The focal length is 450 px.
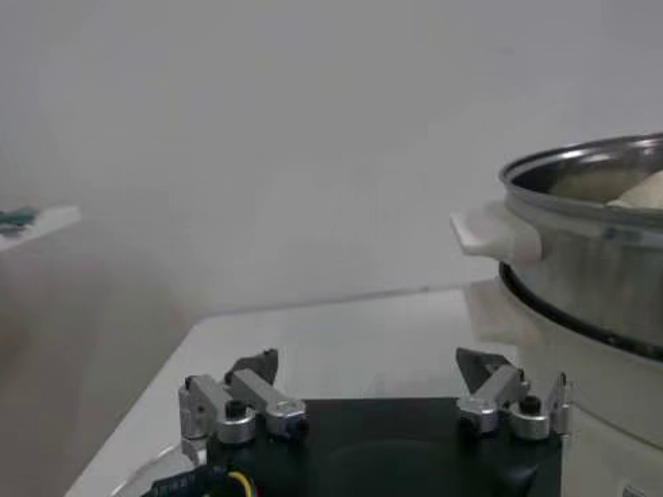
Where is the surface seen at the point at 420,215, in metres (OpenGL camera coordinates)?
(0.129, 0.048, -0.639)

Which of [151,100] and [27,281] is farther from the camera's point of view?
[27,281]

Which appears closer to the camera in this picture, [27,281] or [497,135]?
[497,135]

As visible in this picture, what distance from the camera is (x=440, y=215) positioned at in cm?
63.7

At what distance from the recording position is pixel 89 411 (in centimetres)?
79.1

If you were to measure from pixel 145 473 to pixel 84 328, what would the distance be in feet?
1.37

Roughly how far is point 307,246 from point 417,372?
0.27 meters

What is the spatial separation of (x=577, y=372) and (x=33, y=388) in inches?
34.19

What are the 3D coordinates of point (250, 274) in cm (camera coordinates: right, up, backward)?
(-12.4, -4.1, -68.7)

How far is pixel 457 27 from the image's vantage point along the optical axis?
1.818 ft

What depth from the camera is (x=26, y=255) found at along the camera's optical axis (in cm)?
70.1

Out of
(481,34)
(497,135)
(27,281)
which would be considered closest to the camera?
(481,34)

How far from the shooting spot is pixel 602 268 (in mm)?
214

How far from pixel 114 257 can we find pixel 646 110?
2.582 feet

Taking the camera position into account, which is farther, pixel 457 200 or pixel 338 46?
pixel 457 200

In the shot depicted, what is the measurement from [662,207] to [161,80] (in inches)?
23.10

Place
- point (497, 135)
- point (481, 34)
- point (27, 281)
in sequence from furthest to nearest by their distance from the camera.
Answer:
point (27, 281)
point (497, 135)
point (481, 34)

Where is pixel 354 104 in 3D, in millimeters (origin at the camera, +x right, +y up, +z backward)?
(31, 192, -595)

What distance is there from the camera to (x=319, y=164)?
0.62 meters

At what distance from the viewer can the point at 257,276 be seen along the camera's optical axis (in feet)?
2.25

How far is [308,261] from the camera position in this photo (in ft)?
2.21

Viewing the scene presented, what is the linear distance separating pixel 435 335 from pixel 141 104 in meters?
0.50

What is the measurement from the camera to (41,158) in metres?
0.65
